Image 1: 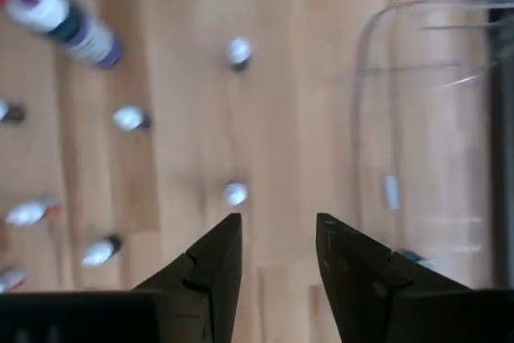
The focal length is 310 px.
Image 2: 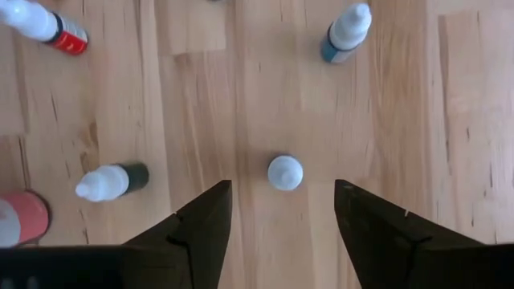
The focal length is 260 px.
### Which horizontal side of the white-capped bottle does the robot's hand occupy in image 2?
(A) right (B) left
B

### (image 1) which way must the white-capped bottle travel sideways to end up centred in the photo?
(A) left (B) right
B

